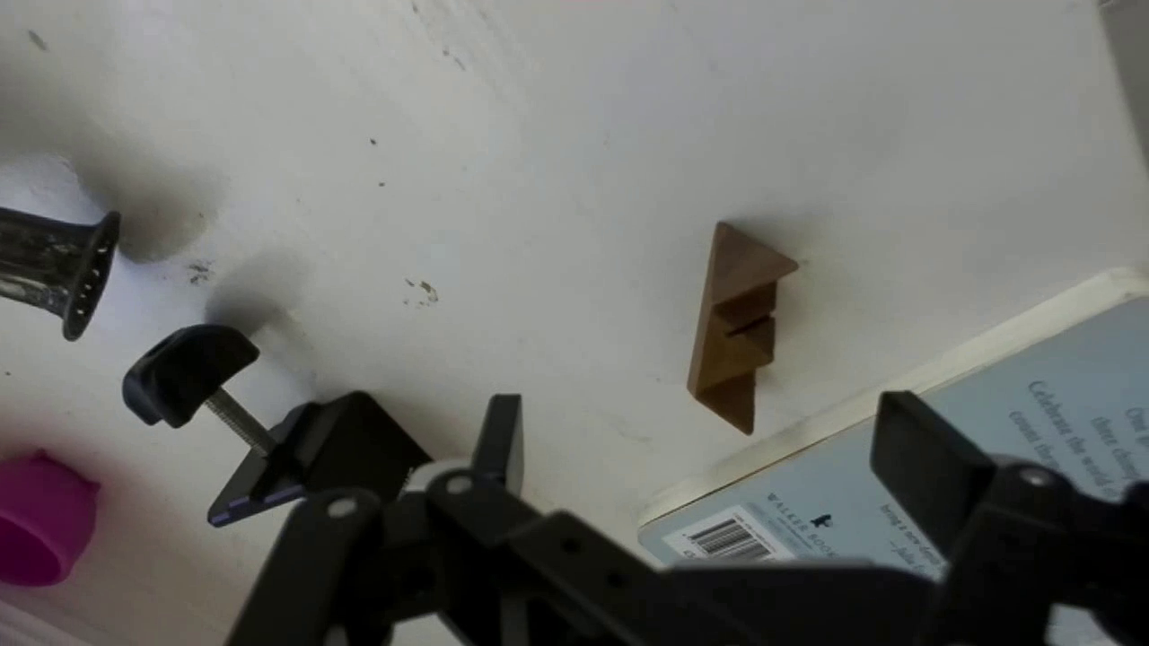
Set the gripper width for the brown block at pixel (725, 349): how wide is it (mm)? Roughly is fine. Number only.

23

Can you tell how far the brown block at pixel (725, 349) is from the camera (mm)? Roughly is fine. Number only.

187

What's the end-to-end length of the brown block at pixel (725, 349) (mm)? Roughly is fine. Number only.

52

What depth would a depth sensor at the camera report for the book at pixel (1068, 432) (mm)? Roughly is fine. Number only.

214

